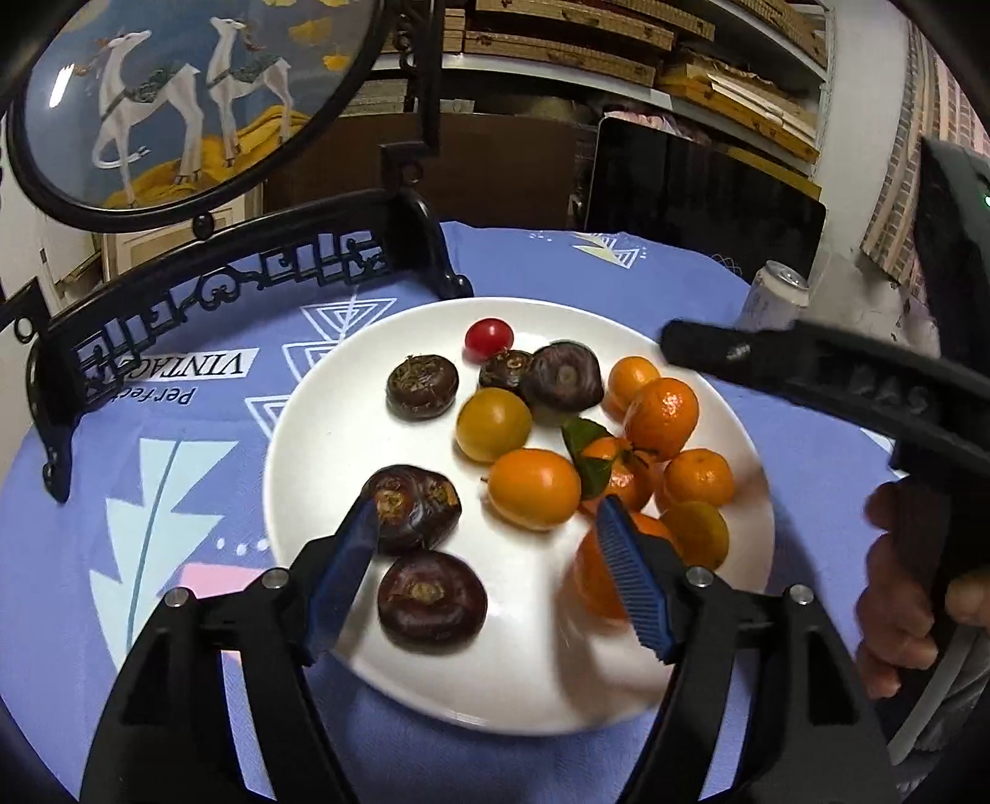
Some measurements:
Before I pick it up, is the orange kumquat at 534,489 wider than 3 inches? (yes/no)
no
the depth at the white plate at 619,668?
~4.6 inches
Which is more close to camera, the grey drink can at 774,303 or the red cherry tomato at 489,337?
the red cherry tomato
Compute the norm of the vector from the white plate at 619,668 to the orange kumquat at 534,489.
~3.3 inches
